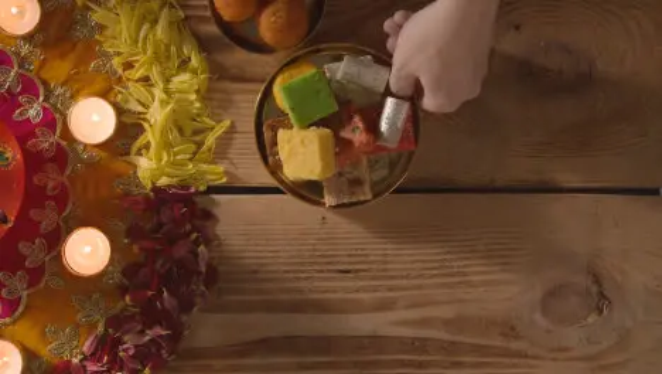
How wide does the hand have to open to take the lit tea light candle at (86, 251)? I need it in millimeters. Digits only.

37

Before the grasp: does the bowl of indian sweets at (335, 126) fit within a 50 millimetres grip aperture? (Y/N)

N

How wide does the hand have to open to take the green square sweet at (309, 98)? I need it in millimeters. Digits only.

40

